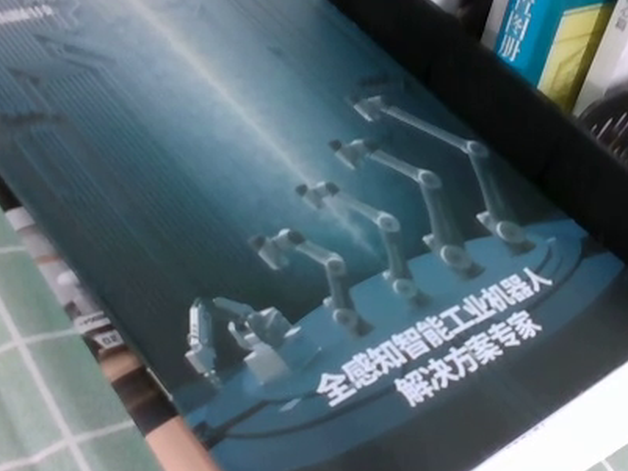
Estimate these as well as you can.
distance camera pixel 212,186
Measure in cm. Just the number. 38.5
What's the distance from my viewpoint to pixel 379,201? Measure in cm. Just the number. 40.6
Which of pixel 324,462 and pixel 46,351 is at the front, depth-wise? pixel 324,462
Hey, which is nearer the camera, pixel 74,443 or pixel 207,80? pixel 74,443
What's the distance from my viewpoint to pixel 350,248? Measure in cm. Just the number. 38.0
